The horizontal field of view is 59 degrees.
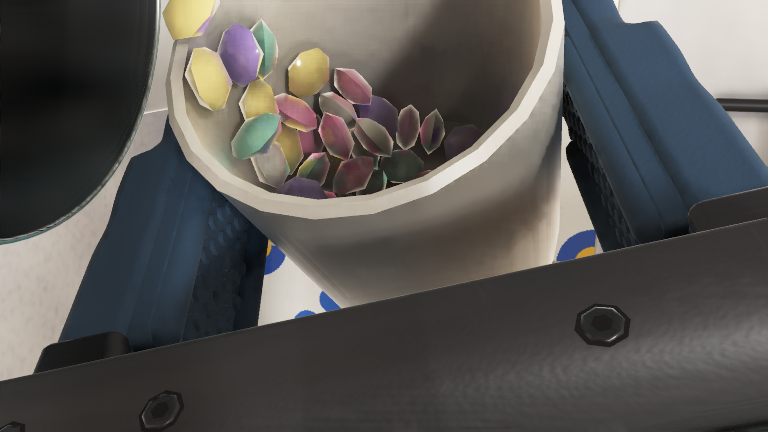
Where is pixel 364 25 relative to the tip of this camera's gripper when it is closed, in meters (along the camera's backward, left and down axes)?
(0.007, 0.006, -0.009)

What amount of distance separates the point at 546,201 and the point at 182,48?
0.069 m

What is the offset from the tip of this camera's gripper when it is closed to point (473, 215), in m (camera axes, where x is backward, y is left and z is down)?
(0.048, -0.012, 0.031)

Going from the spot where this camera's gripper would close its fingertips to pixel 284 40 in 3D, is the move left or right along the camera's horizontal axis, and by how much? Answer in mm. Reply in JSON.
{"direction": "left", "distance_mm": 22}

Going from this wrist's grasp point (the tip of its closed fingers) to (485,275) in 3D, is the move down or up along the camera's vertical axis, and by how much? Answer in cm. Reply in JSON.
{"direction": "down", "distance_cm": 4.2}

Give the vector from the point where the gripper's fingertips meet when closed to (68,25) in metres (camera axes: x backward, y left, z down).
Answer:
(-0.018, 0.079, -0.016)

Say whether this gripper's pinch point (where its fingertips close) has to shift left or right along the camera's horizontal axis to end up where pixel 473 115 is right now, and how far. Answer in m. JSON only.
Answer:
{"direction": "right", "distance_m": 0.020}

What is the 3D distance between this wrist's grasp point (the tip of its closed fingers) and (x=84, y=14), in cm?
7.9

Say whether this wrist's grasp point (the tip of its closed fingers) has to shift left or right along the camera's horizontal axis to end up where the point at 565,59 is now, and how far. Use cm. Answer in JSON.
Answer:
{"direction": "right", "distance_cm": 2.8}

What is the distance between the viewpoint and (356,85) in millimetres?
144

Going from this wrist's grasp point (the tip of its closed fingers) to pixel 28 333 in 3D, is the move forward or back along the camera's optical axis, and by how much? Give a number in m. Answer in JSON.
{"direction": "forward", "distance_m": 0.178}

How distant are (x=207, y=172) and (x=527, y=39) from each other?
61mm

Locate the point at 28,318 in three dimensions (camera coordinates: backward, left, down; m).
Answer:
(-0.327, 0.171, 0.049)

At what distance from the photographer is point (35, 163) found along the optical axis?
15.2 centimetres

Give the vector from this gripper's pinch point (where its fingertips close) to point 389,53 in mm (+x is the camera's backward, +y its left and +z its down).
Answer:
(-2, 0, -5)

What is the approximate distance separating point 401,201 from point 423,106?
0.082m

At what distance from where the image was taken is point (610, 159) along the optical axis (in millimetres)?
93

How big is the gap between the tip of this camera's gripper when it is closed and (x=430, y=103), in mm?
20

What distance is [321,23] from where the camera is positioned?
13.9cm

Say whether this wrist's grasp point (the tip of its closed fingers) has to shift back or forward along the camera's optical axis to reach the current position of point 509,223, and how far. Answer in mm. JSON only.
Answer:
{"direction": "back", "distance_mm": 38}
